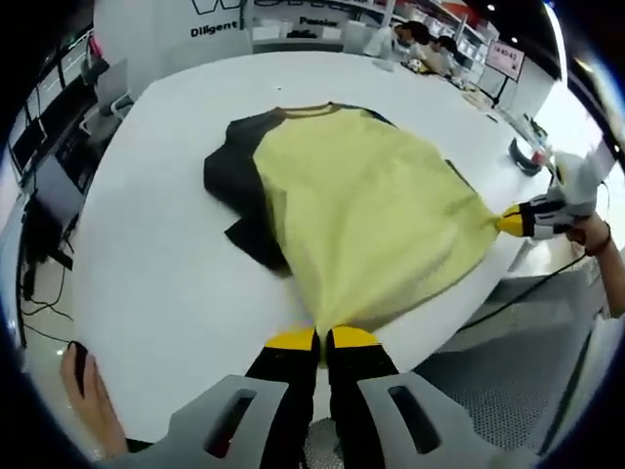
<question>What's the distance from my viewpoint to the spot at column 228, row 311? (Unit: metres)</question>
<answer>0.175 metres.</answer>
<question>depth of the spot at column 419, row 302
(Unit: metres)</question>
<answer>0.198 metres.</answer>
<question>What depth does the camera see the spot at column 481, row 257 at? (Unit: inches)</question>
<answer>8.8 inches.</answer>
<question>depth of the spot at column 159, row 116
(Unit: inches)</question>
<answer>13.4 inches.</answer>
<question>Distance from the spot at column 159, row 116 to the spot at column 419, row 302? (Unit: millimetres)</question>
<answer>641 millimetres.</answer>
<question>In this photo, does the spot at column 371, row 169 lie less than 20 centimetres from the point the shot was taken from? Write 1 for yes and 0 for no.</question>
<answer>0</answer>
